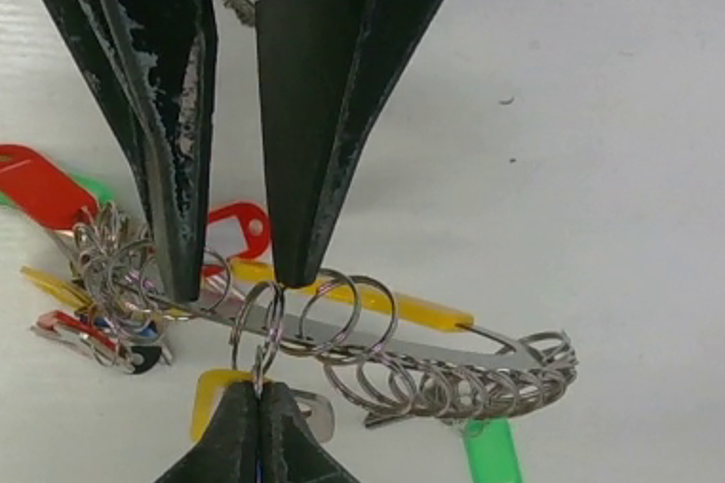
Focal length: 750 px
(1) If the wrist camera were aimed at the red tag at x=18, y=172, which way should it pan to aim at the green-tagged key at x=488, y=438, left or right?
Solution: right
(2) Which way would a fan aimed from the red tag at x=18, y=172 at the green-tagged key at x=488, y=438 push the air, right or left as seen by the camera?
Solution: right
